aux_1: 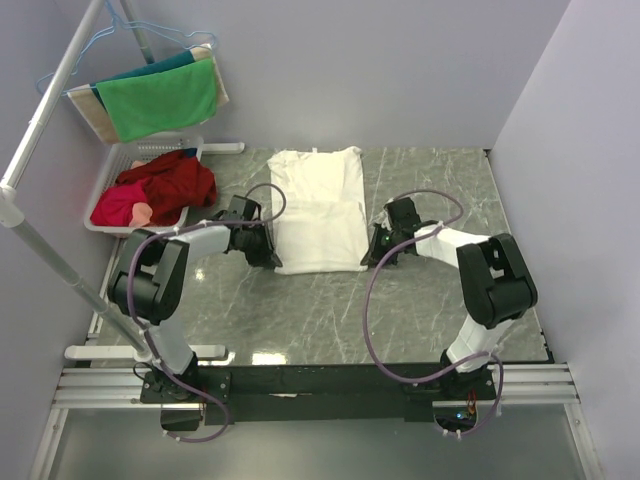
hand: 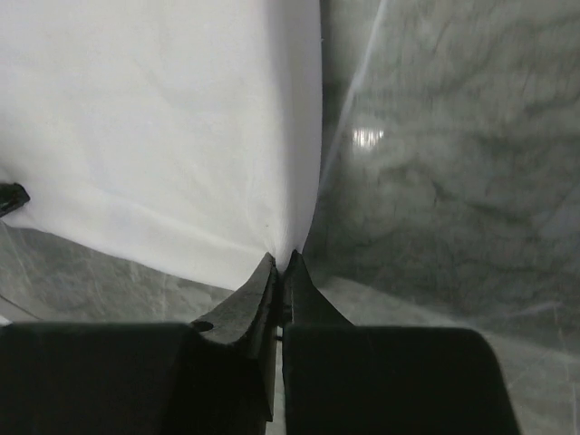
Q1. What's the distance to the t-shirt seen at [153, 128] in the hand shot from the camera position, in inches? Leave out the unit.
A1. 6.1

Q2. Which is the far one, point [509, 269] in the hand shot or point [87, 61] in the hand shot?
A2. point [87, 61] in the hand shot

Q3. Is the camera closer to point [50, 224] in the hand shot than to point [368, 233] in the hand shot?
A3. No

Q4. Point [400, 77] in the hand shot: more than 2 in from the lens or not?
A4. Yes

